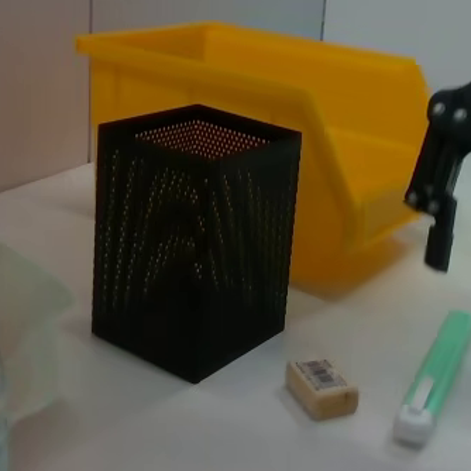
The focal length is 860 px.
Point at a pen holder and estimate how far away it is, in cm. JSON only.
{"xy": [195, 237], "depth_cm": 38.3}
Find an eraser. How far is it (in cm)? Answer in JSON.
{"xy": [323, 387], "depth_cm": 38.5}
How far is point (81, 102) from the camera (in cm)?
67.4
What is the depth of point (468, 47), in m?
0.964
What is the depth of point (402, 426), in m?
0.369
